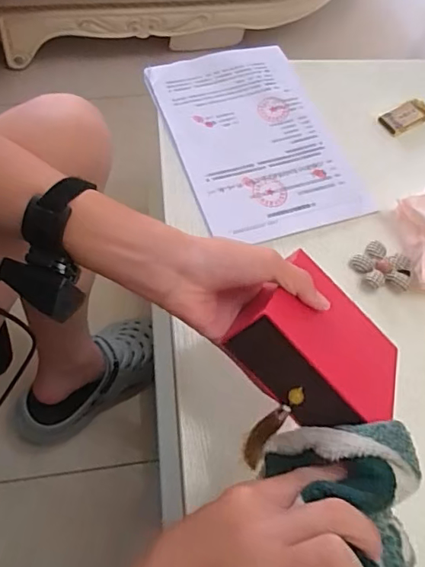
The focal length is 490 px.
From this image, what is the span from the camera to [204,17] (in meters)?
1.097

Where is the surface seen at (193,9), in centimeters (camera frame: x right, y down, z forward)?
(-4.3, -63.8, 106.1)

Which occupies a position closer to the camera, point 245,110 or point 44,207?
point 44,207

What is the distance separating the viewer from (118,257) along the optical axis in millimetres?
351

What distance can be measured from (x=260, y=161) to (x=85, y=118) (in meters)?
0.258

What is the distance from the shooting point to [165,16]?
1061 mm

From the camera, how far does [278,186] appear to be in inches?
24.31

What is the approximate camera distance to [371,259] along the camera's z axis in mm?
591

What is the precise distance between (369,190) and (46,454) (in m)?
0.652

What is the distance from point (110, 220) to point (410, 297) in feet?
1.225

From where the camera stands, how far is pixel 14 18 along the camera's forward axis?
0.967 metres

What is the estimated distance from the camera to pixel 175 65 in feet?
2.181

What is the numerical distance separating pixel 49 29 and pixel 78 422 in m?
0.843

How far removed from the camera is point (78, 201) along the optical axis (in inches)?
13.98

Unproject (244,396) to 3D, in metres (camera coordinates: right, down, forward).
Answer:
(0.031, 0.121, 0.585)

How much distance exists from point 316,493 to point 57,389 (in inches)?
20.55

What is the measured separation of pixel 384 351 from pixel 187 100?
41.0 cm

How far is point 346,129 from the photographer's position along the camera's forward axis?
0.678 m

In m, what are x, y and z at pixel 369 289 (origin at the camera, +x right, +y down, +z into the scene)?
(0.168, 0.001, 0.580)
